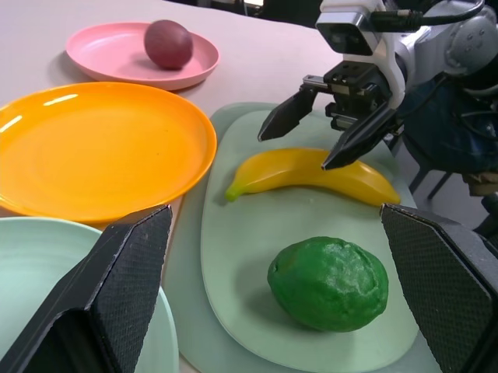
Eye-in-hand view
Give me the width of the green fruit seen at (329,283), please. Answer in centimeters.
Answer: approximately 6.8 centimeters
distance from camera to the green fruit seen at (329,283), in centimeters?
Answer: approximately 16.4 centimeters
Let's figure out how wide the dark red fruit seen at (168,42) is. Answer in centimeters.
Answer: approximately 6.2 centimeters
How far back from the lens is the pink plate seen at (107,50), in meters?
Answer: approximately 0.423 meters
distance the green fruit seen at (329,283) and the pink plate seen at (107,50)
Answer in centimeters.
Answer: approximately 42.9 centimeters
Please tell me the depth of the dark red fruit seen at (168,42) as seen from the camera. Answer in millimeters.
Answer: approximately 389 millimeters
